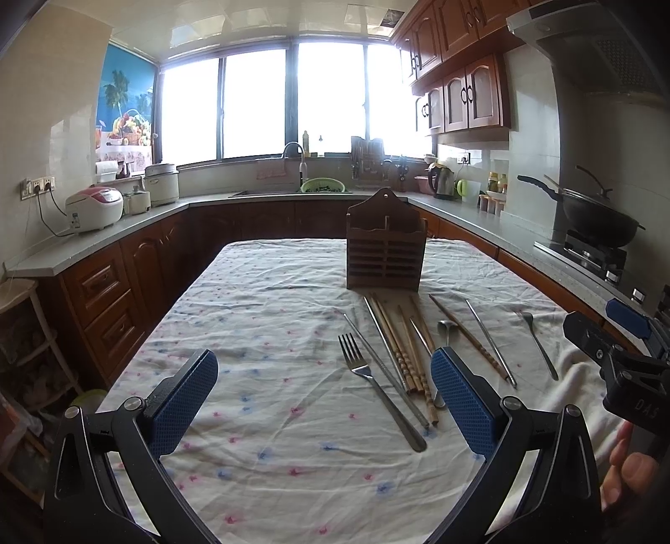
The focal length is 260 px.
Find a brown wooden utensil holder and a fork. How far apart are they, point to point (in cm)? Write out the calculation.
Brown wooden utensil holder: pixel (385, 231), depth: about 43.9 cm
Fork: pixel (354, 359), depth: about 30.6 cm
Difference across the image: about 19.4 cm
Depth difference = 43.9 - 30.6 = 13.3 cm
Total distance = sqrt(difference across the image^2 + depth difference^2) = sqrt(19.4^2 + 13.3^2) = 23.5 cm
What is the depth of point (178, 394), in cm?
7.2
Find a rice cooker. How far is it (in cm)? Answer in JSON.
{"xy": [161, 178], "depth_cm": 144.0}
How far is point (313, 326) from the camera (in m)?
0.37
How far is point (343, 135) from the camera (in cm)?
203.4
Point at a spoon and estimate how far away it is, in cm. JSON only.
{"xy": [526, 316], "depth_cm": 34.7}
